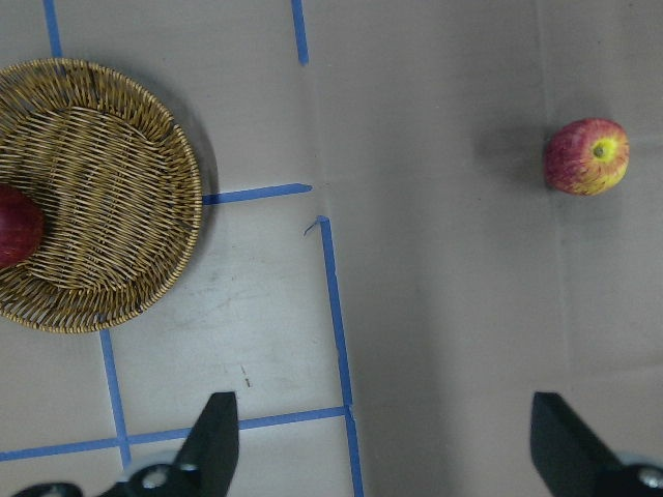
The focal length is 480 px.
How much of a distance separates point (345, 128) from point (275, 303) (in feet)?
0.63

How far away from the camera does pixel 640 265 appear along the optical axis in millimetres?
505

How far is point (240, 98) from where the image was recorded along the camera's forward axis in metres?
0.48

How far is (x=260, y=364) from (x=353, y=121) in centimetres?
26.7

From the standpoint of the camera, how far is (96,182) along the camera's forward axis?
1.550 feet

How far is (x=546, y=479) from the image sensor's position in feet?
0.45

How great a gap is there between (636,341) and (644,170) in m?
0.18

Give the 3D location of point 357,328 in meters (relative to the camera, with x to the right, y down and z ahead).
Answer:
(0.024, 0.082, 0.499)

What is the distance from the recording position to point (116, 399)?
0.50 m

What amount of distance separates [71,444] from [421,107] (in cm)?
50.0

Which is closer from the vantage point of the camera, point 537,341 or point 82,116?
point 82,116

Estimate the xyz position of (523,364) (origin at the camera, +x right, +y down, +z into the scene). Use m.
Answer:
(0.200, 0.121, 0.508)

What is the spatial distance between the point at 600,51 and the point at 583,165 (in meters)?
0.15

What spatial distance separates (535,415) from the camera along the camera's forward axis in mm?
144

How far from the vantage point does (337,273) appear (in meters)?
0.49

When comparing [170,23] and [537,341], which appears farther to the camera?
[537,341]

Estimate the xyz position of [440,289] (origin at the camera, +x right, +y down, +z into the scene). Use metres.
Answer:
(0.110, 0.041, 0.499)

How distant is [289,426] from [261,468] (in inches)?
2.16

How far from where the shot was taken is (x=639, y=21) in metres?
0.49

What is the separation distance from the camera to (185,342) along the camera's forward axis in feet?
1.62
